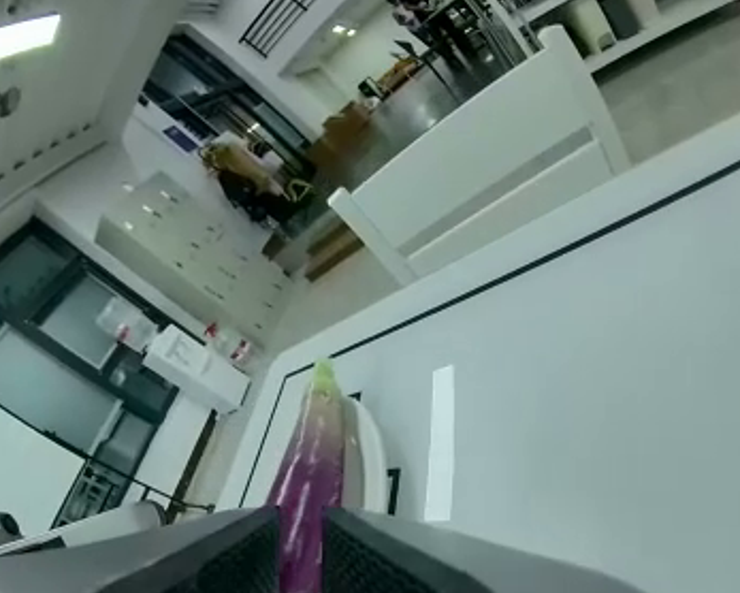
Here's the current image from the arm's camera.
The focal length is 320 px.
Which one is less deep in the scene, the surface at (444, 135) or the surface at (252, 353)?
the surface at (444, 135)
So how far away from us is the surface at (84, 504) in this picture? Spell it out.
one hundred fifty-nine centimetres
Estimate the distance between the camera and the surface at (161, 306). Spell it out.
two hundred fifty centimetres
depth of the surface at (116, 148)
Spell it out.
two hundred sixty-seven centimetres
